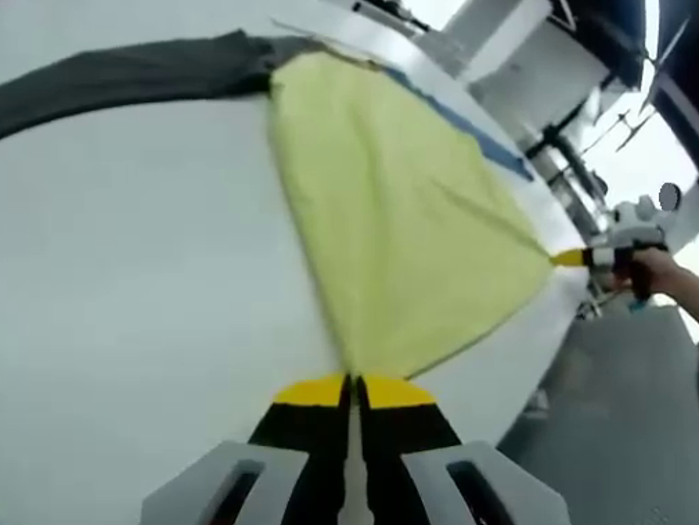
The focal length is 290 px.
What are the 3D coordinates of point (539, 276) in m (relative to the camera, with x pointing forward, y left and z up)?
(0.304, -0.230, -0.019)

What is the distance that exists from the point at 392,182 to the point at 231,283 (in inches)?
6.12

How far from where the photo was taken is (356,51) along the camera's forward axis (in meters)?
0.436

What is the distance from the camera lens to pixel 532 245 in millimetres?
335

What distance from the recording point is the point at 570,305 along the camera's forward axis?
330 mm

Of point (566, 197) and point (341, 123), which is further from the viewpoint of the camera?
point (566, 197)

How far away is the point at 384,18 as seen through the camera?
2.050m

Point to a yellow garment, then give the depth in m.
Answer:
(402, 211), 0.214 m

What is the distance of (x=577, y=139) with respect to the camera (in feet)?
10.369

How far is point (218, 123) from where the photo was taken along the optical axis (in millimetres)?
172

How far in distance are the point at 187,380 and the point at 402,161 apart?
243 mm

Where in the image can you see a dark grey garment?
[104, 78]

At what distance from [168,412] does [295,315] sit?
0.237ft

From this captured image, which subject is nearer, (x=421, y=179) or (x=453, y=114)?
(x=421, y=179)

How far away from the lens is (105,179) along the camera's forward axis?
0.110 meters

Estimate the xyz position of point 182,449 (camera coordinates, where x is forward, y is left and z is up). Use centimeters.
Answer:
(7.8, 6.1, -6.9)

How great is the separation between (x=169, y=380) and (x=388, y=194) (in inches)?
7.31

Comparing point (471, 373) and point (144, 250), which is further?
point (471, 373)

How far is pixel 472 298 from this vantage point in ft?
0.681
